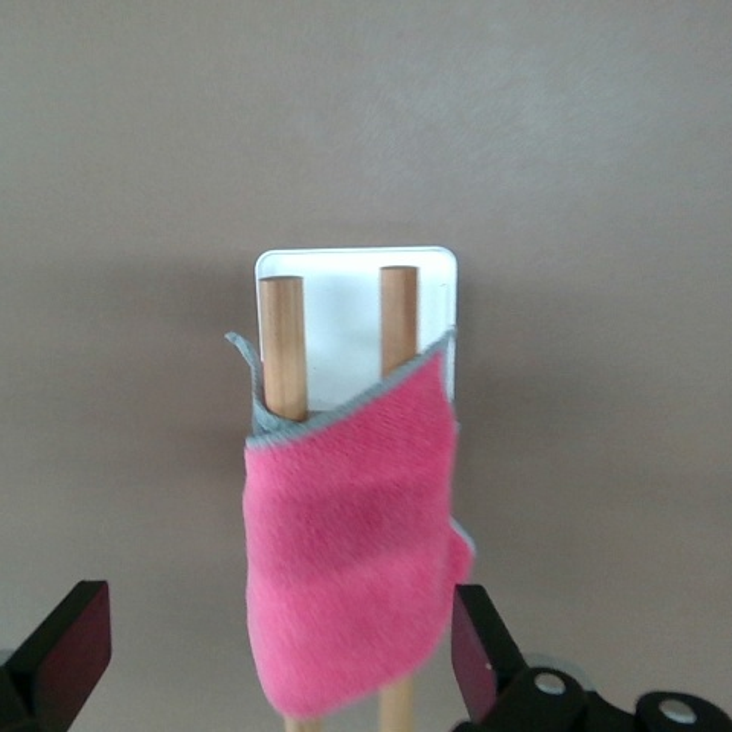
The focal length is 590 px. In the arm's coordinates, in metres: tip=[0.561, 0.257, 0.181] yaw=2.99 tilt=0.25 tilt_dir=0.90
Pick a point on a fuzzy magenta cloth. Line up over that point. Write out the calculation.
Fuzzy magenta cloth: pixel (346, 557)
Where the gripper would land: (309, 504)
Offset right in the picture ~ 0.013 m
Offset up in the picture ~ -0.026 m
Picture right, in the arm's axes = (cos(yaw), sin(yaw)) = (cos(2.99), sin(2.99)) = (-0.989, 0.151)
Picture up, in the arm's axes = (-sin(yaw), cos(yaw)) = (-0.151, -0.989)
Move = offset right * picture right + offset up * picture up = 0.013 * (-0.989, 0.151) + (-0.026) * (-0.151, -0.989) = (-0.009, 0.028) m
Goal = tip + move = (0.561, 0.257) + (-0.009, 0.028) = (0.552, 0.285) m
Distance to move = sqrt((-0.009)**2 + 0.028**2) = 0.029 m
Already lined up (within 0.02 m)? 0.029 >= 0.02, so no
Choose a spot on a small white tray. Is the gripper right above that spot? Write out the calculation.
Small white tray: pixel (354, 290)
Where the gripper would land: (309, 504)
Offset right in the picture ~ 0.007 m
Offset up in the picture ~ 0.054 m
Picture right, in the arm's axes = (cos(yaw), sin(yaw)) = (cos(2.99), sin(2.99)) = (-0.989, 0.151)
Picture up, in the arm's axes = (-sin(yaw), cos(yaw)) = (-0.151, -0.989)
Move = offset right * picture right + offset up * picture up = 0.007 * (-0.989, 0.151) + 0.054 * (-0.151, -0.989) = (-0.015, -0.052) m
Goal = tip + move = (0.561, 0.257) + (-0.015, -0.052) = (0.546, 0.205) m
Distance to move = sqrt((-0.015)**2 + (-0.052)**2) = 0.054 m
Lined up (within 0.02 m)? 0.054 >= 0.02, so no
